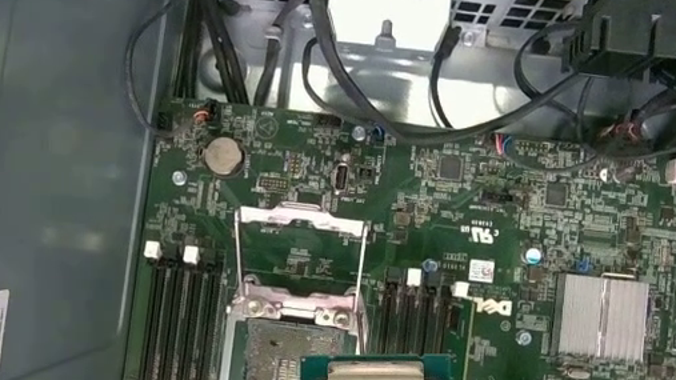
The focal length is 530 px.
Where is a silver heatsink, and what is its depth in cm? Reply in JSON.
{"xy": [603, 314], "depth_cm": 27.2}
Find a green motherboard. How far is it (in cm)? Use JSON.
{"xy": [504, 240], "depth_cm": 28.5}
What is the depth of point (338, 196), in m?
0.287
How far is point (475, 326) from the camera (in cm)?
28.6
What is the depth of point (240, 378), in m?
0.281
